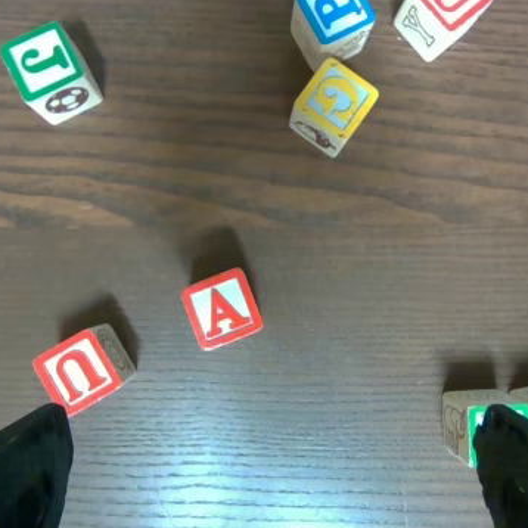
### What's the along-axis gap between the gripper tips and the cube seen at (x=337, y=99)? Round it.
16 cm

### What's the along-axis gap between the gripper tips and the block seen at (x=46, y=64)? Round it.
16 cm

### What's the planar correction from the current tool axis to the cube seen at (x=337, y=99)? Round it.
Right by 3 cm and up by 4 cm

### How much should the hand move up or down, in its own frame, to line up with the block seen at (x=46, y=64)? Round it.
Up by 6 cm

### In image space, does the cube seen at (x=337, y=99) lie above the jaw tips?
Yes

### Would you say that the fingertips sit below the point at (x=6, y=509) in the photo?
No

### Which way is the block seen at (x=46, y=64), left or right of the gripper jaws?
Left

